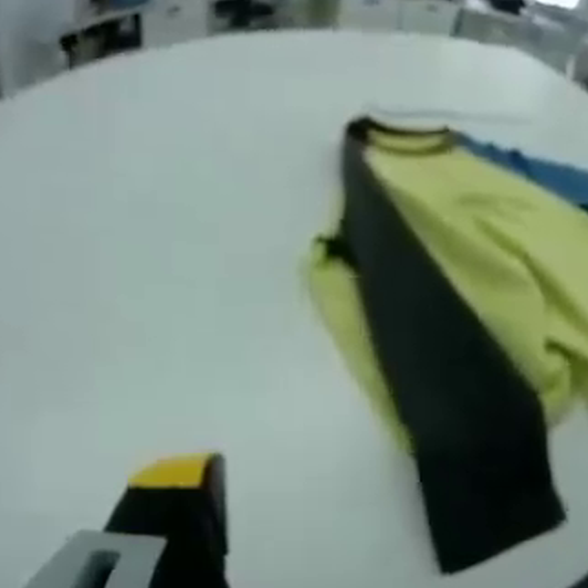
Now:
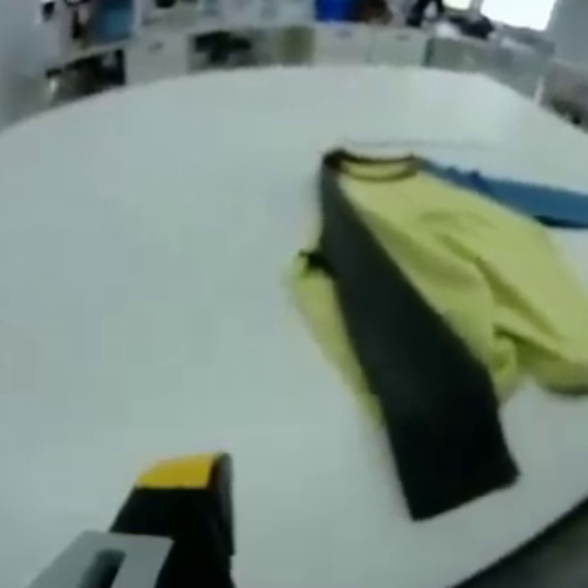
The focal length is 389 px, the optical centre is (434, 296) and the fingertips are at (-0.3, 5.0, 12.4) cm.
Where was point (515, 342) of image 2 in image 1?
[568, 358]
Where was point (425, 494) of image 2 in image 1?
[456, 543]
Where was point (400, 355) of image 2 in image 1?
[435, 370]
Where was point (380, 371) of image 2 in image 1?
[410, 391]
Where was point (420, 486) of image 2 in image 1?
[452, 534]
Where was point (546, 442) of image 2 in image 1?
out of view
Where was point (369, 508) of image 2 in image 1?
[393, 554]
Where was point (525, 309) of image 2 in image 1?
[578, 318]
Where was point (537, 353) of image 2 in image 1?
out of view
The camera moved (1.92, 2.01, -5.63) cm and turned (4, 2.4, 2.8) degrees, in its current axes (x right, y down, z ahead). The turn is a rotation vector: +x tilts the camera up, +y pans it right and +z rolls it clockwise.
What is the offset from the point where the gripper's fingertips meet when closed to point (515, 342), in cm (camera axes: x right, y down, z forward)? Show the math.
Match in image 1: (568, 358)
Lens distortion: too large to triangulate
Depth by eye: about 33.7 cm
Right of the camera: about 7.2 cm
Down from the camera: about 4.1 cm
From the fingertips = (right, down, depth) - fingertips = (7.2, 4.1, 33.7) - (-0.3, 5.0, 12.4) = (7.5, -0.9, 21.3) cm
Between the fingers? no
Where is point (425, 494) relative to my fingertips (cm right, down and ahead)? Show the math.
Match in image 1: (456, 543)
Lens distortion: too large to triangulate
Depth by eye: about 23.5 cm
Right of the camera: about -0.6 cm
Down from the camera: about 13.2 cm
From the fingertips = (right, down, depth) - fingertips = (-0.6, 13.2, 23.5) - (-0.3, 5.0, 12.4) = (-0.3, 8.2, 11.1) cm
Between the fingers? no
